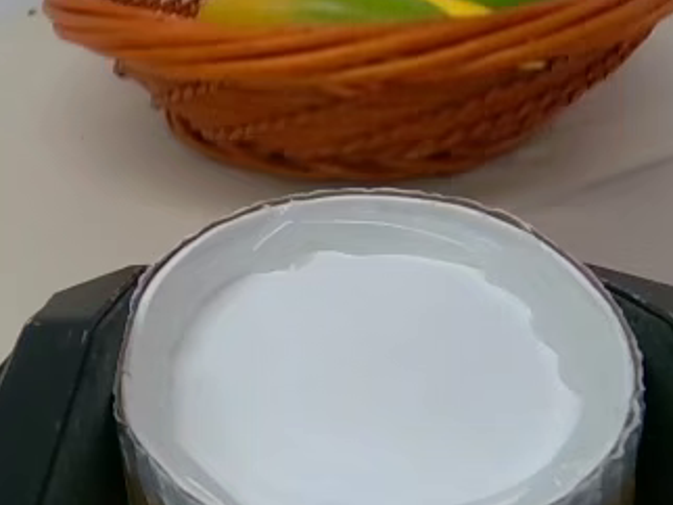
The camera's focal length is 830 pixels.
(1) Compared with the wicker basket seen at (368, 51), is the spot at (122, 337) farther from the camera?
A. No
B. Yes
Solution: A
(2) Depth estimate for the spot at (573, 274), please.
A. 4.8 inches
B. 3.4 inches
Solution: B
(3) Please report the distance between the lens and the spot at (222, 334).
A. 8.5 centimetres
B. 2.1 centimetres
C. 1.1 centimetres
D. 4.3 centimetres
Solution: A
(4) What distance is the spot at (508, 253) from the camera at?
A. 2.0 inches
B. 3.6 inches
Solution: B
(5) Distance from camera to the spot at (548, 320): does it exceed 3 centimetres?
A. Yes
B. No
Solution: A
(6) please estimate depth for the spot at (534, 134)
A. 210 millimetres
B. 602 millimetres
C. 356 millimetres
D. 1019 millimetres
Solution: C
